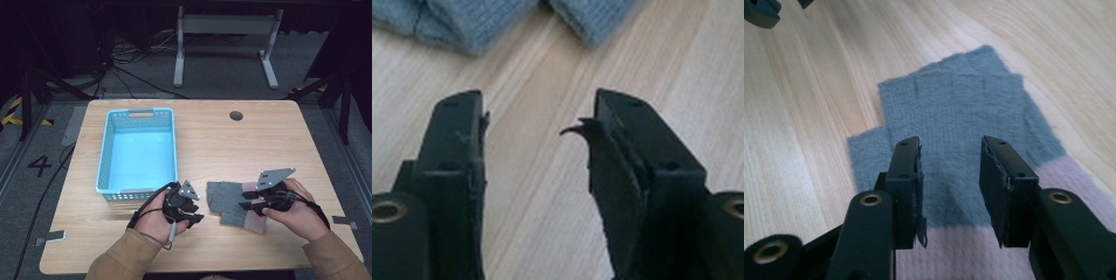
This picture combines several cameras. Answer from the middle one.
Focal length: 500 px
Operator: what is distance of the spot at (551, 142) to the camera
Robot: I'd say 16.5 centimeters.
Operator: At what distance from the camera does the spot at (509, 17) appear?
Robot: Roughly 16.6 centimeters.
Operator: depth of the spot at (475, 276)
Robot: Depth: 7.9 centimeters.
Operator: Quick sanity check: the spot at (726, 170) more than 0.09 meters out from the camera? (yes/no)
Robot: yes
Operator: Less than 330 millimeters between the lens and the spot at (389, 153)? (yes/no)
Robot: yes
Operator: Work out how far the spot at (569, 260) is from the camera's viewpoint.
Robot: It's 15.4 centimeters away.
